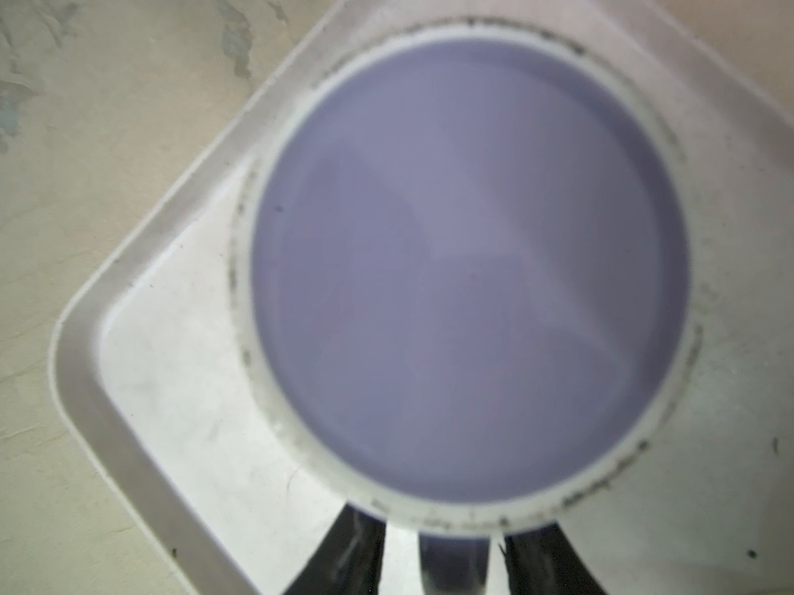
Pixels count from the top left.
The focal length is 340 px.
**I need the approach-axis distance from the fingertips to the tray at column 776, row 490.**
1.6 centimeters

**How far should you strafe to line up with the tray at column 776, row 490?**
12.2 centimeters to the right

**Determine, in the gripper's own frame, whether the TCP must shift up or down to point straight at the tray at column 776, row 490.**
down

